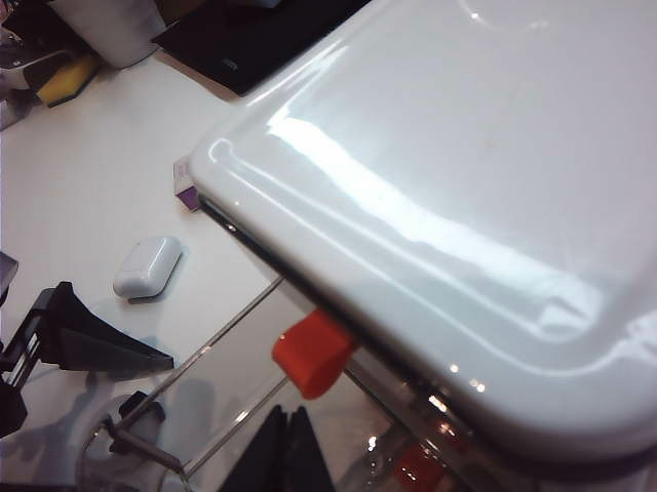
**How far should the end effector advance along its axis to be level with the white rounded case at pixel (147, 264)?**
Around 23.4 cm forward.

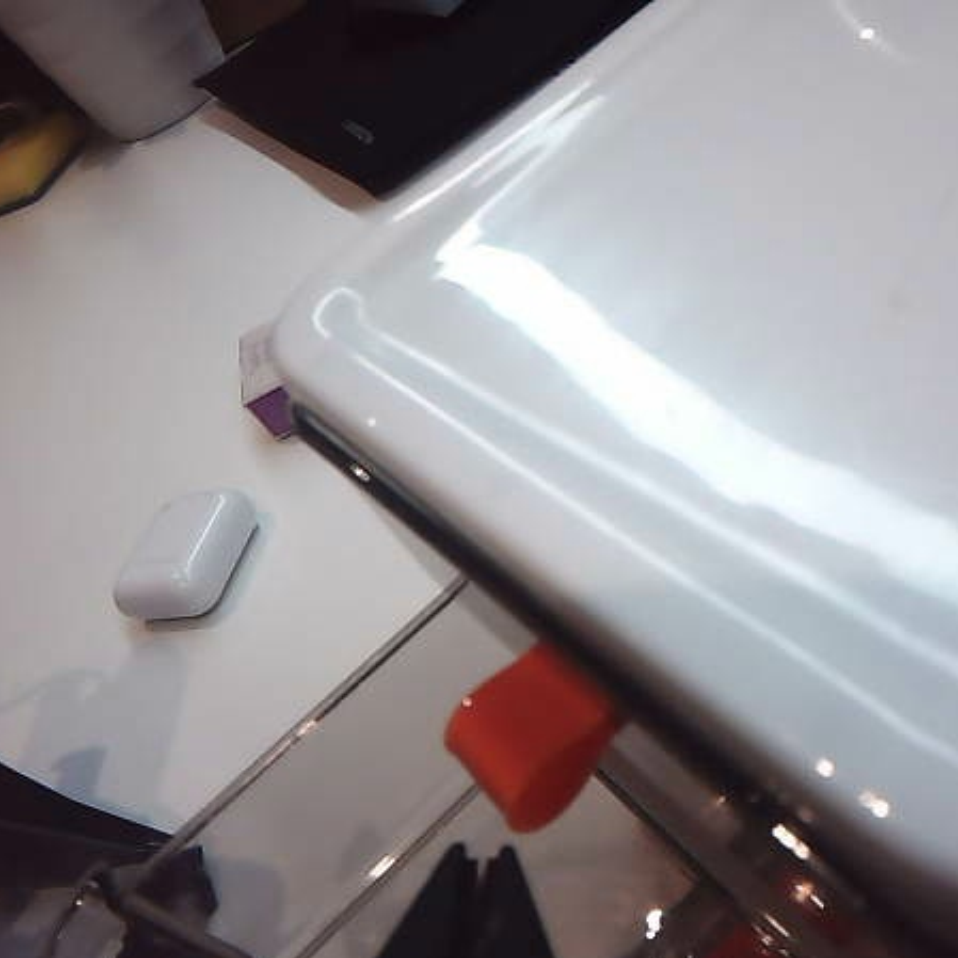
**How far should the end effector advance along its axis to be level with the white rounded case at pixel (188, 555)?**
Around 23.2 cm forward.

